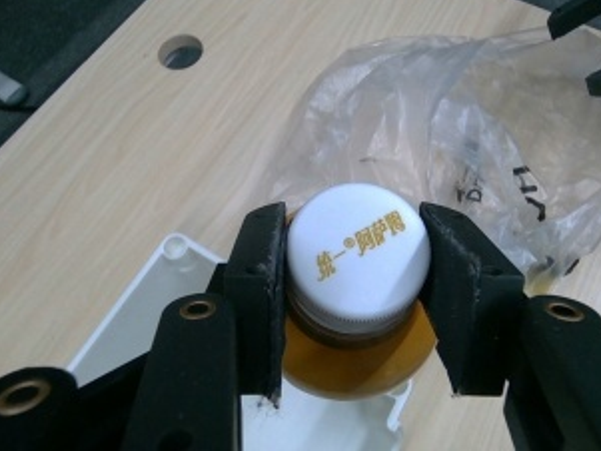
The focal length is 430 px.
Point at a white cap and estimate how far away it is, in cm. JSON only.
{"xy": [358, 246], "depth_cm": 9.0}
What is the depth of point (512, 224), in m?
0.299
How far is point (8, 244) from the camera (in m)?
0.391
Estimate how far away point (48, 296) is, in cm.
37.2
